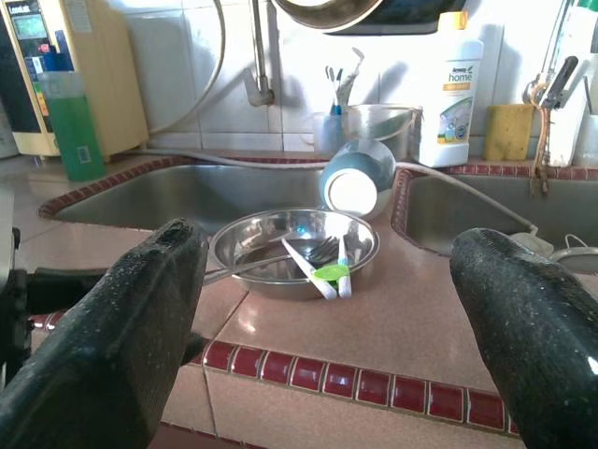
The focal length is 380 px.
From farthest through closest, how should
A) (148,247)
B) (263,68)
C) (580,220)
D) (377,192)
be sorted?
1. (263,68)
2. (580,220)
3. (377,192)
4. (148,247)

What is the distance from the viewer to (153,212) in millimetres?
725

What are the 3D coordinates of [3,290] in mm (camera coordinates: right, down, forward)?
(-120, 28, 152)

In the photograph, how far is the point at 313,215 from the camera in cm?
37.8

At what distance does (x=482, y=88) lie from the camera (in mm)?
627

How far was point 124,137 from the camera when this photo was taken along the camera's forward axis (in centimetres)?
74.7

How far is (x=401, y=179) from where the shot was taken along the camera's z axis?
1.857ft

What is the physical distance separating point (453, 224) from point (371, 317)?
42.1cm

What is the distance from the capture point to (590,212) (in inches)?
22.47

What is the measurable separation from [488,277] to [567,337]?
0.024 metres

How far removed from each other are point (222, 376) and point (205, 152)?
2.025 feet

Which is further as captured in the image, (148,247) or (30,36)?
(30,36)

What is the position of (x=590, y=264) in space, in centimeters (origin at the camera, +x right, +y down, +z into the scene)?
(40.5, 5.9, 52.5)

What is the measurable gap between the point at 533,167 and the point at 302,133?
15.91 inches

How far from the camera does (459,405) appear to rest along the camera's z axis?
199mm

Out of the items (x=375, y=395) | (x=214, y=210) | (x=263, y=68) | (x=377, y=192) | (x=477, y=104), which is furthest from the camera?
(x=214, y=210)

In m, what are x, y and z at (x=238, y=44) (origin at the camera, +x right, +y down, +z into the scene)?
(-0.116, -0.337, 0.716)

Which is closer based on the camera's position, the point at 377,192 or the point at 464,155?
the point at 377,192

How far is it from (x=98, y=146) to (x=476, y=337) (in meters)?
0.688

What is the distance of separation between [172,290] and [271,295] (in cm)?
21.7

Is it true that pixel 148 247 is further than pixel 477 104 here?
No

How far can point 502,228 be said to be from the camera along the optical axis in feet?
2.005

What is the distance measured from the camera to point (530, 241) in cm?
59.0
